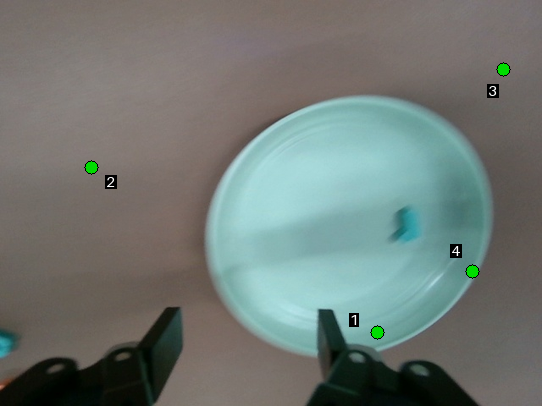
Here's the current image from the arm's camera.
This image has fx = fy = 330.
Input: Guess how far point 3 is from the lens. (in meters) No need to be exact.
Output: Around 0.22 metres.
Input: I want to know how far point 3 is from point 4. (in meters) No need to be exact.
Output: Around 0.14 metres.
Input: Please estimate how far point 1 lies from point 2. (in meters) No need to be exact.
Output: Around 0.26 metres.
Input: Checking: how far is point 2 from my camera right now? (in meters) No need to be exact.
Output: Around 0.24 metres.
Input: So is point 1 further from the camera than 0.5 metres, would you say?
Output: No.
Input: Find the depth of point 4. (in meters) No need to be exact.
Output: Around 0.24 metres.
